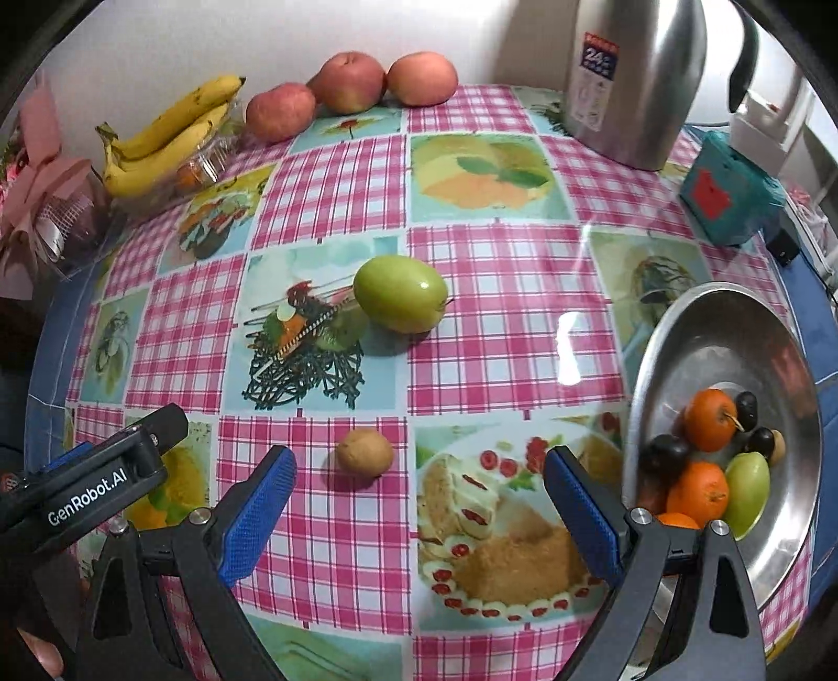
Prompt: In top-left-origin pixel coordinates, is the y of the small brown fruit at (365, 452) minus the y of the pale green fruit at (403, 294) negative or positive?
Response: positive

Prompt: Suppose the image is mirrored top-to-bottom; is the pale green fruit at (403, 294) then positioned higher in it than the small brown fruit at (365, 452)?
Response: no

